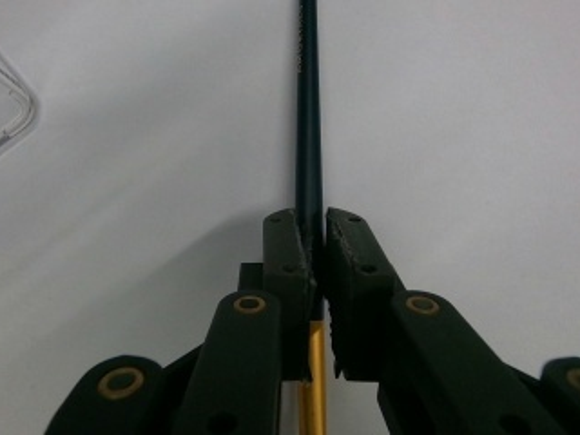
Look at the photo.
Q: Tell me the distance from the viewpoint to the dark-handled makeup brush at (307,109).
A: 10.9 cm
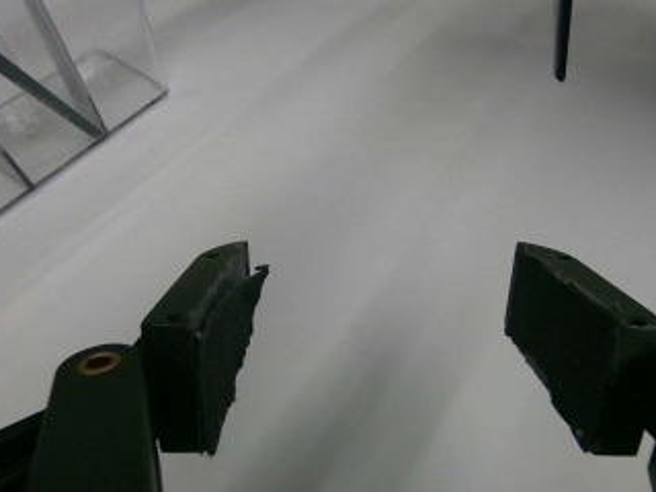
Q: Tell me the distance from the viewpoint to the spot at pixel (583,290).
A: 7.4 cm
